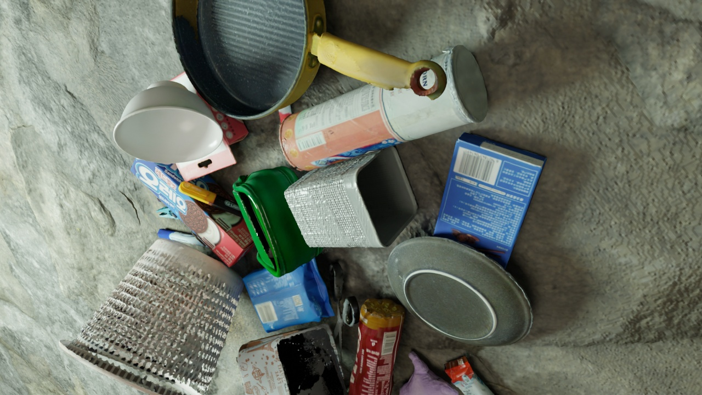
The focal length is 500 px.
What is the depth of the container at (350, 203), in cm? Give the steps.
Endpoints: (297, 224), (411, 187)
Actual size ≈ 13.7 cm
Apparent size = √((411 - 297)² + (224 - 187)²) = 120 px
Depth = focal length × actual size / apparent size = 500 × 13.7 / 120 = 57.1 cm
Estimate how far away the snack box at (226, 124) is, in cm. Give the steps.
Endpoints: (184, 72), (184, 180)
Actual size ≈ 14.3 cm
Apparent size = 180 - 72 = 108 px
Depth = focal length × actual size / apparent size = 500 × 14.3 / 108 = 66.2 cm
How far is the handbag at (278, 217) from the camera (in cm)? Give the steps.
Endpoints: (257, 171), (294, 270)
Actual size ≈ 13.7 cm
Apparent size = √((294 - 257)² + (270 - 171)²) = 106 px
Depth = focal length × actual size / apparent size = 500 × 13.7 / 106 = 64.6 cm
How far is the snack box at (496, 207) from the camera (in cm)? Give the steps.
Endpoints: (503, 143), (466, 244)
Actual size ≈ 11.4 cm
Apparent size = √((503 - 466)² + (244 - 143)²) = 108 px
Depth = focal length × actual size / apparent size = 500 × 11.4 / 108 = 52.8 cm
